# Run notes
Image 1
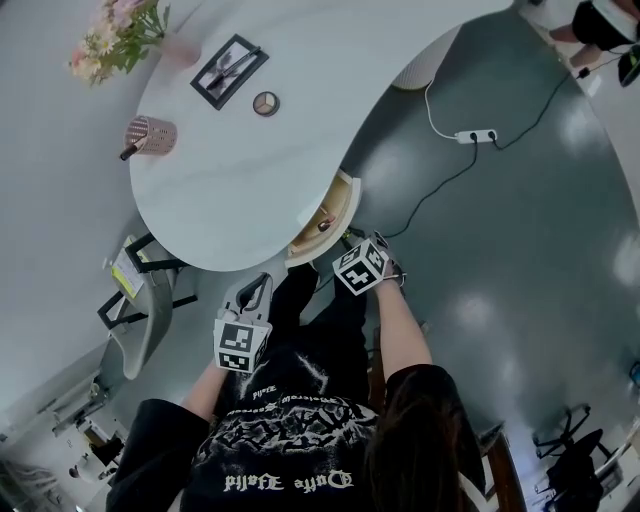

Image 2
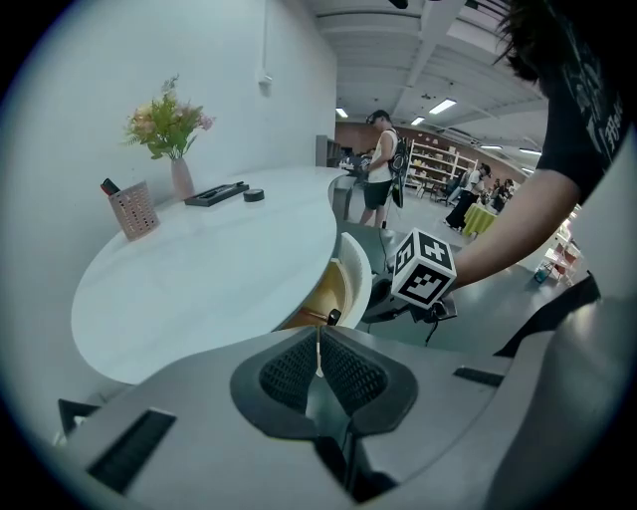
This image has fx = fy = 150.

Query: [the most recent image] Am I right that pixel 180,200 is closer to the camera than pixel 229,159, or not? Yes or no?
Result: yes
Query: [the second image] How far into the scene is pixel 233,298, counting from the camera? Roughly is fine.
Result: 12 cm
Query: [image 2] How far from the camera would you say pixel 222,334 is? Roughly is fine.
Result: 9 cm
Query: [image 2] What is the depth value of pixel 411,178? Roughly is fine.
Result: 467 cm
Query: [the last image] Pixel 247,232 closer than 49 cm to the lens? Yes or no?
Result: yes
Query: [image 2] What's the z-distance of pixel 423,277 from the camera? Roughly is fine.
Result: 16 cm
